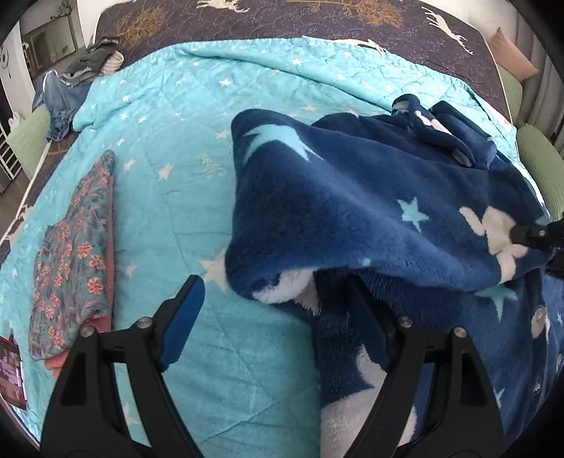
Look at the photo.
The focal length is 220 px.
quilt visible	Y
